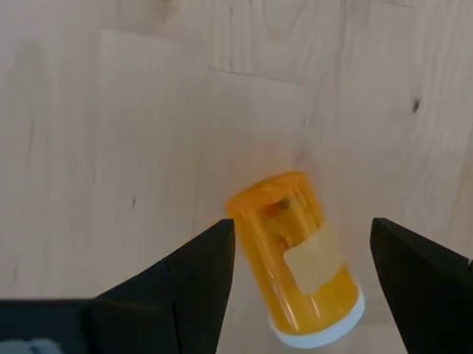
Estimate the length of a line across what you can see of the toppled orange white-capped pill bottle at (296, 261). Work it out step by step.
True size ≈ 3.7 cm
Endpoints: (256, 277), (336, 246)
Apparent size = √((336 − 256)² + (277 − 246)²) = 86 px
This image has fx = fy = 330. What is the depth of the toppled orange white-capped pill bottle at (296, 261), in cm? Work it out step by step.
Distance = focal length × true size / apparent size = 330 × 3.7 / 86 = 14.2 cm
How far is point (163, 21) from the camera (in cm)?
14.3
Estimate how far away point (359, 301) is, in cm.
14.6
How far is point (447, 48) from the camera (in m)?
0.17
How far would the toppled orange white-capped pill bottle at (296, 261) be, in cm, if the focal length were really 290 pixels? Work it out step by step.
Distance = focal length × true size / apparent size = 290 × 3.7 / 86 = 12.5 cm
